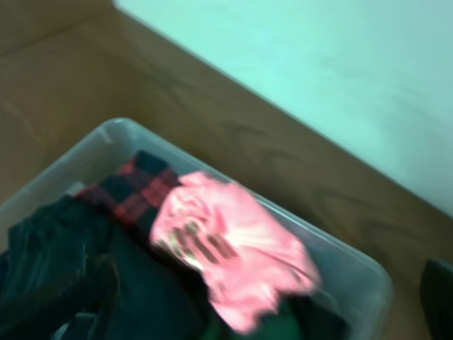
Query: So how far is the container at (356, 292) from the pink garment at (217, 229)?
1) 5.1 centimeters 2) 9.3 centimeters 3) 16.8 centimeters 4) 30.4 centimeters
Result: 3
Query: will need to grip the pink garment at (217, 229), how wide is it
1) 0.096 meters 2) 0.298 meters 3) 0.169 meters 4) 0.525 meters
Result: 1
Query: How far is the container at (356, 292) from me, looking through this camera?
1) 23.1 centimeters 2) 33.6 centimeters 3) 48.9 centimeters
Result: 2
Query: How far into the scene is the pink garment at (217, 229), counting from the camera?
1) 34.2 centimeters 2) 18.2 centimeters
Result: 1
